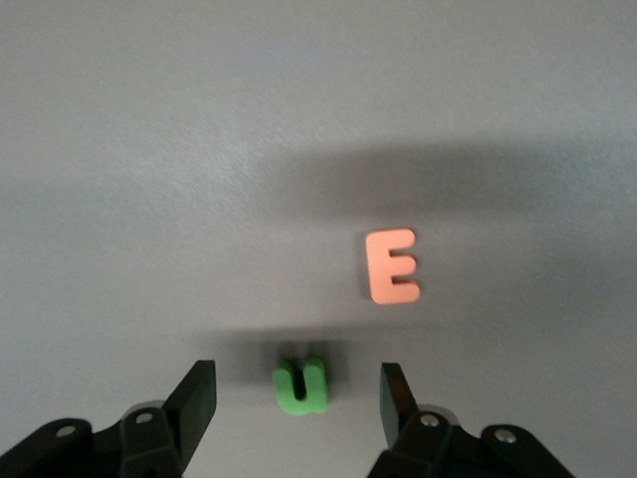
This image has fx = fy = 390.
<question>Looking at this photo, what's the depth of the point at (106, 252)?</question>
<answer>roughly 18.0 centimetres</answer>
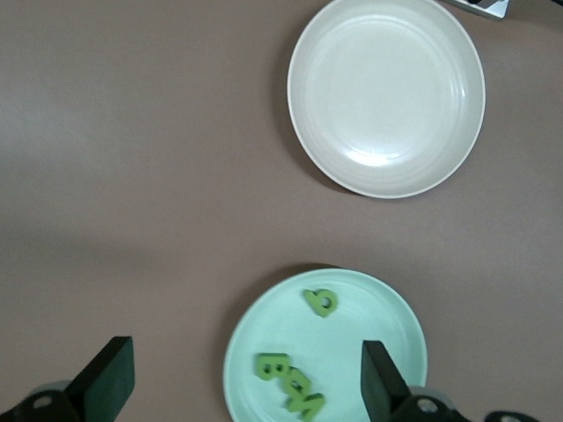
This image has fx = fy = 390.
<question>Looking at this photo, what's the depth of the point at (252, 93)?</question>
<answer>roughly 36.9 centimetres</answer>
